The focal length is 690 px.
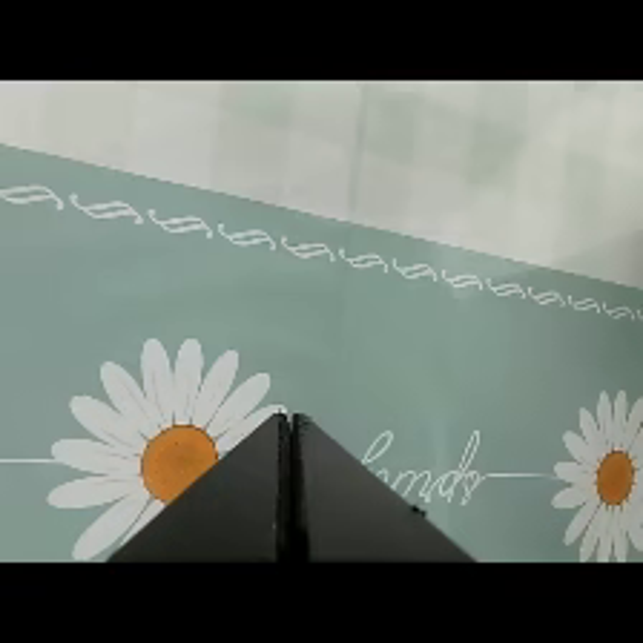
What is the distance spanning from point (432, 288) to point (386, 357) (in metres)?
0.05

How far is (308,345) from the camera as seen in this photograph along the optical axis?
1.179ft

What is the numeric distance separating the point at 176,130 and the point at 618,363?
336mm

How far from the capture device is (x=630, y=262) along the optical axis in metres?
0.48

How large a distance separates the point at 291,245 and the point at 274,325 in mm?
42

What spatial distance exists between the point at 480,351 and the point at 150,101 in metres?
0.23

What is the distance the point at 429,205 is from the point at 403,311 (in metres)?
0.06

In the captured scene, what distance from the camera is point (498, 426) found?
1.387ft

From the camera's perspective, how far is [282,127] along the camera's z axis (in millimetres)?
349

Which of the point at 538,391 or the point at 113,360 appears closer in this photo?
the point at 113,360

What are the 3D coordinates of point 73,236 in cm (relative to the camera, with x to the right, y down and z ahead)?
(-9.9, -4.2, 30.3)

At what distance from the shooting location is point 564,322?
1.470 ft

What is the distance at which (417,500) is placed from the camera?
397 millimetres

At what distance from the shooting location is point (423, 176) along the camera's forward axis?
39.1 cm

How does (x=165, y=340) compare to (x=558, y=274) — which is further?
(x=558, y=274)

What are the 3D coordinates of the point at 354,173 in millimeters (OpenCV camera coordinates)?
(29, -85, 369)

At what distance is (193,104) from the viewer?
12.86 inches

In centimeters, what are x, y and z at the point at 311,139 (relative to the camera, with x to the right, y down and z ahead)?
(0.6, -10.0, 35.7)

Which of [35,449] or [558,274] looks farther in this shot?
[558,274]

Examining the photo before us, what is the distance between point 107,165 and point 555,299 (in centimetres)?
29.0

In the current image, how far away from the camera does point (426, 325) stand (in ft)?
1.30
